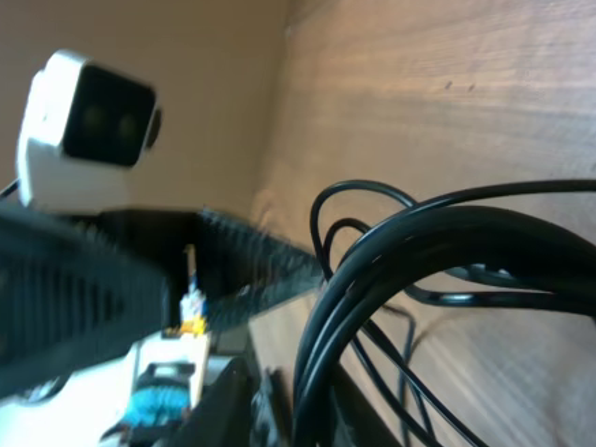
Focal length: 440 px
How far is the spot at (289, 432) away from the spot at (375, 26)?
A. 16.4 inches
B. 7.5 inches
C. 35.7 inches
A.
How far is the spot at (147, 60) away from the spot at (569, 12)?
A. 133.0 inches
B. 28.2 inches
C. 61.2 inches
B.
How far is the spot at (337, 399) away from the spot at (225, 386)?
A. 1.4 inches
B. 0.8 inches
B.
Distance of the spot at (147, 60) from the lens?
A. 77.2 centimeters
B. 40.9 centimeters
A.
